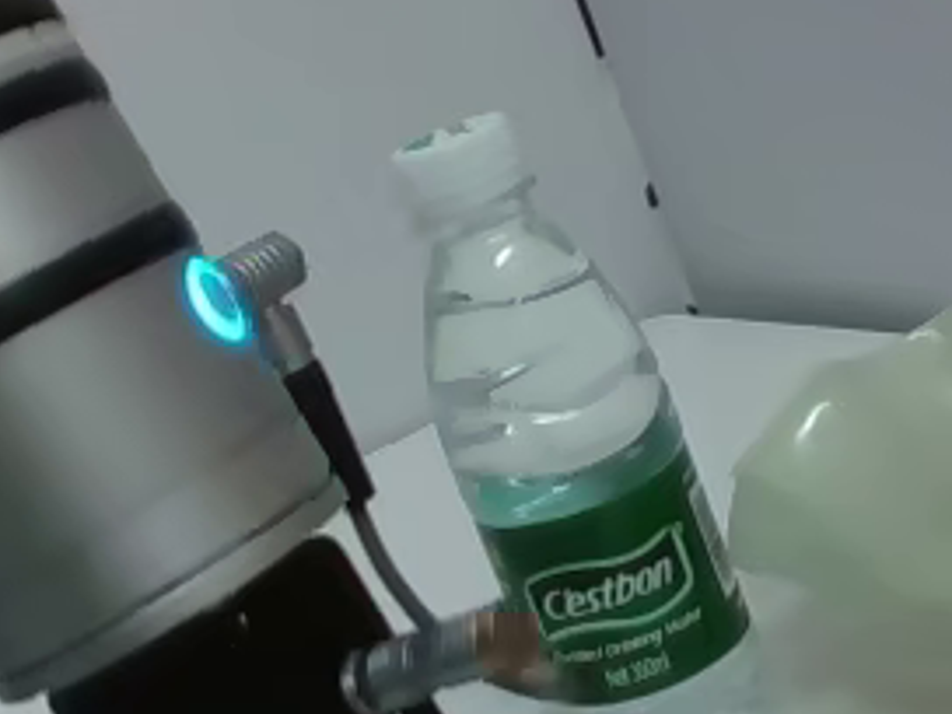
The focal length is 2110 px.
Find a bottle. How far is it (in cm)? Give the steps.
Location: (554, 418)
Edge pixels: (465, 492), (674, 411)
Size in the image = √((674 − 465)² + (492 − 411)²) = 224 px
Real size ≈ 5.7 cm
Distance from the camera = focal length × real size ÷ size in the image = 2110 × 5.7 ÷ 224 = 53.7 cm
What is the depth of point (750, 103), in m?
0.887
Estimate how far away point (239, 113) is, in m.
0.926
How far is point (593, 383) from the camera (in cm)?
52.5
